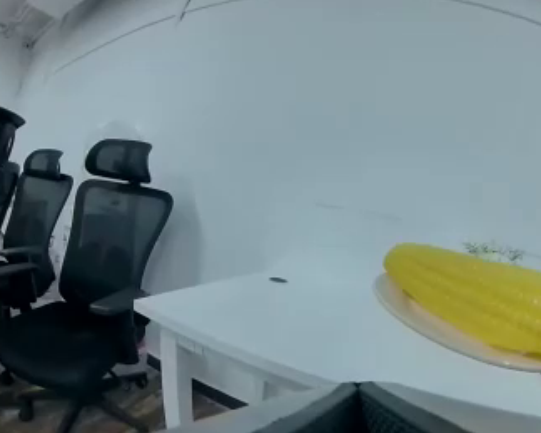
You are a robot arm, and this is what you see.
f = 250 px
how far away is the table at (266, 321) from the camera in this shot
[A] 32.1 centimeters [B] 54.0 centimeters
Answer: B
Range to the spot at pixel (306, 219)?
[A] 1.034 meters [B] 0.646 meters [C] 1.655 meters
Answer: A
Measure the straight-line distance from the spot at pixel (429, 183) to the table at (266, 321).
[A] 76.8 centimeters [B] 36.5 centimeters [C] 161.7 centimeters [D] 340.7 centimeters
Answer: A
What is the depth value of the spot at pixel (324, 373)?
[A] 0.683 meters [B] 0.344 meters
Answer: B
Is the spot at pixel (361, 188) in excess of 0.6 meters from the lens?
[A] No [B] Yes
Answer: B
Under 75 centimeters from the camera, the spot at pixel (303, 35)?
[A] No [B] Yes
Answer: A
